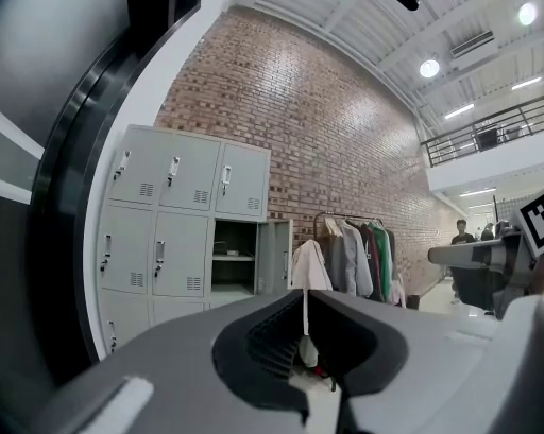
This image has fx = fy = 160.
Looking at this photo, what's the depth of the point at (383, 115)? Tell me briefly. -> 219 centimeters or so.
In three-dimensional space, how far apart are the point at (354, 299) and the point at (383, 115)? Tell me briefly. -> About 344 centimeters apart.
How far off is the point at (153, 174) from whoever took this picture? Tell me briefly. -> The camera is 72 centimeters from the point at (153, 174).
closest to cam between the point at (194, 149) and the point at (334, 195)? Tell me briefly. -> Pretty sure it's the point at (194, 149).
